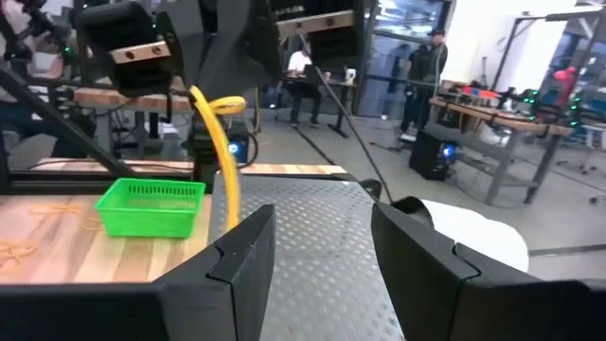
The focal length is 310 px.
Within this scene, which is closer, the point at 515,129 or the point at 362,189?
the point at 362,189

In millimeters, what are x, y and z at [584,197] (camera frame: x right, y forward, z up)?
(3446, 3707, -356)

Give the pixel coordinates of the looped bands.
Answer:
(227, 180)

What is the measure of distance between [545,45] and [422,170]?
6.455ft

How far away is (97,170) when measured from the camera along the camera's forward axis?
66.6cm

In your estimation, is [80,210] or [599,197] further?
[599,197]

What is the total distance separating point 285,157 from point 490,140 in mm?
2212

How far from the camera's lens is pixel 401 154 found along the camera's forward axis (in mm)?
4321

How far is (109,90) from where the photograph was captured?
1.522 meters

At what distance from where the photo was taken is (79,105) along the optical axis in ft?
4.873

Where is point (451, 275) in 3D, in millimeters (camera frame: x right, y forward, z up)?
(30, 62, -22)

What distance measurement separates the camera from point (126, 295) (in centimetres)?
3.4

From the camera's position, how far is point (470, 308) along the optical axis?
57 mm

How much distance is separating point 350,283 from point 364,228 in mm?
96

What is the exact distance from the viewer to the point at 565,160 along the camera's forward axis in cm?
460.7

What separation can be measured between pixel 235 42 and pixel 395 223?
13.4 centimetres

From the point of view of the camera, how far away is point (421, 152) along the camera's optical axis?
11.899ft

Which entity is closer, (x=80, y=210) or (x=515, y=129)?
(x=80, y=210)
